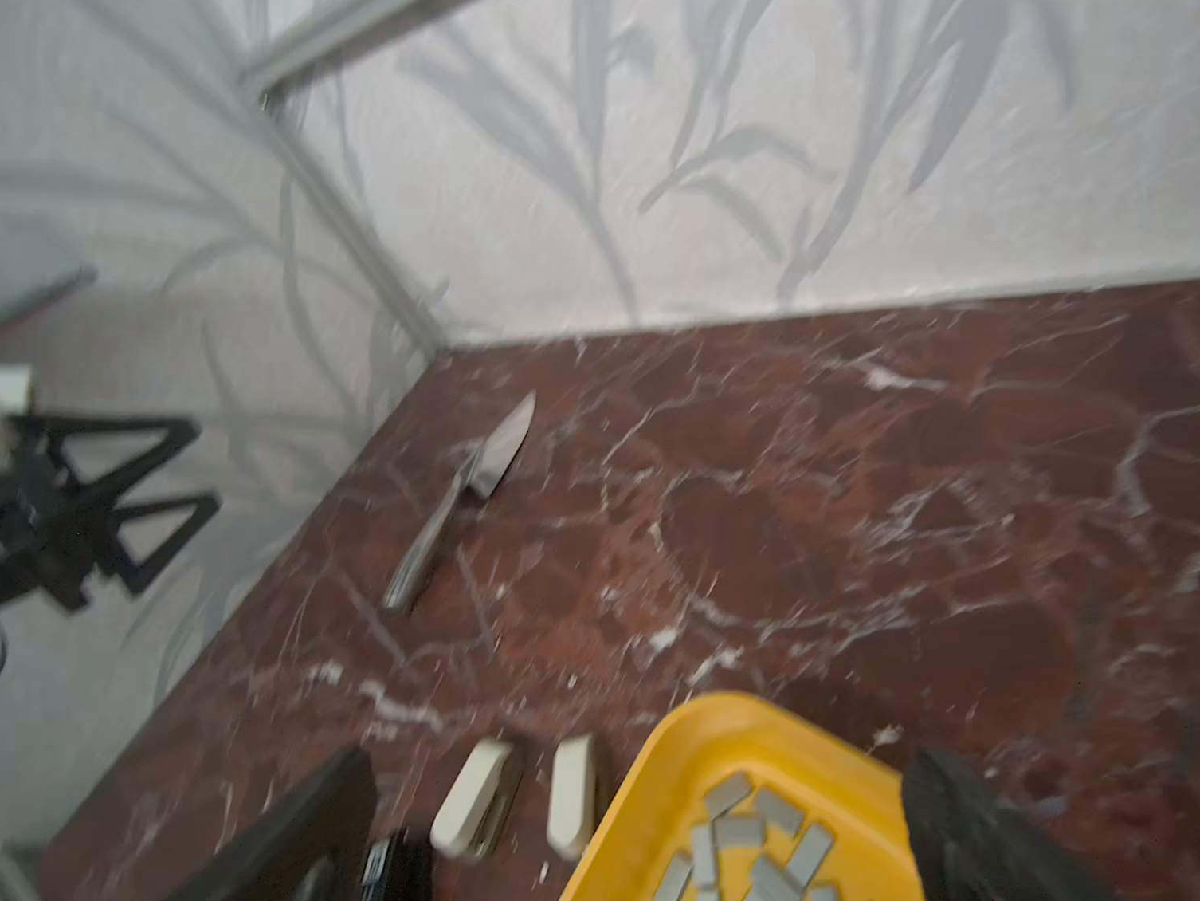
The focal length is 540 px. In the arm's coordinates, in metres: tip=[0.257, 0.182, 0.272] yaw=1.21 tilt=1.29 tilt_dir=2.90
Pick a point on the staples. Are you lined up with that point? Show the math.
Staples: pixel (741, 832)
Going straight down, the gripper lands: below the image
Gap right in the image: about -0.037 m
Gap up in the image: about 0.051 m
Image right, in the arm's axes = (cos(yaw), sin(yaw)) = (cos(1.21), sin(1.21)) = (0.353, 0.936)
Image up, in the arm's axes = (-sin(yaw), cos(yaw)) = (-0.936, 0.353)
Move = gap right * image right + gap up * image up = -0.037 * (0.353, 0.936) + 0.051 * (-0.936, 0.353) = (-0.061, -0.017) m
New position = tip + move = (0.257, 0.182) + (-0.061, -0.017) = (0.196, 0.165) m
Length of the move = sqrt((-0.061)^2 + (-0.017)^2) = 0.063 m
Lined up (within 0.02 m)? 0.063 >= 0.02, so no
